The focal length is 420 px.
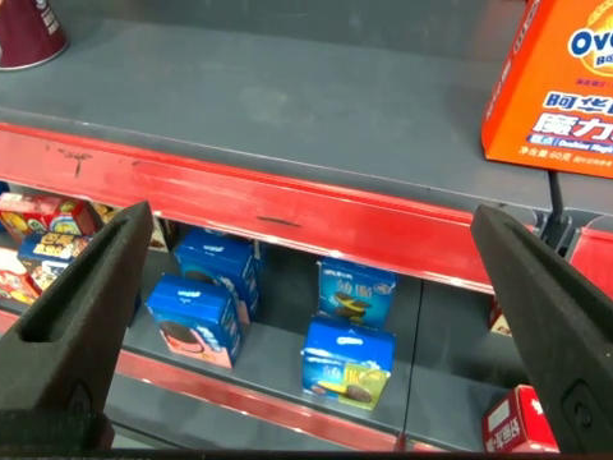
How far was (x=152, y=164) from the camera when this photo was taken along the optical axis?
0.242 meters

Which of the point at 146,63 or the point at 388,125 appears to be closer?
the point at 388,125

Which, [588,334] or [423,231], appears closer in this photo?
[588,334]

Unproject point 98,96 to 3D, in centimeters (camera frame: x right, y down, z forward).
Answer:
(-14.3, -9.2, 27.7)

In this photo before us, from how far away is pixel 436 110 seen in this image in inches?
10.27

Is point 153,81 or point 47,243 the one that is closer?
point 153,81

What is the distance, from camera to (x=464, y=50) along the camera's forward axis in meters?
0.304

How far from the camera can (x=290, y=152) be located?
0.237 meters

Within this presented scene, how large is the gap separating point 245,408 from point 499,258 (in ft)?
1.883

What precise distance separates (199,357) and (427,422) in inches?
12.61

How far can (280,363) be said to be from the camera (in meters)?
0.597

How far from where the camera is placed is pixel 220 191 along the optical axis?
23.9cm

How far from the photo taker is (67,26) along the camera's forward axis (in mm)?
353

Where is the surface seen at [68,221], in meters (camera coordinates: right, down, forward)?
(-0.382, -0.013, 0.643)

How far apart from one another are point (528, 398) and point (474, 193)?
1.100ft

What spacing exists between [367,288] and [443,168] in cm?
33.2

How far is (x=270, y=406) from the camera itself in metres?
0.581

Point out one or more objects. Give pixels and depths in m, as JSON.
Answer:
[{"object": "orange box", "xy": [600, 77], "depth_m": 0.185}]
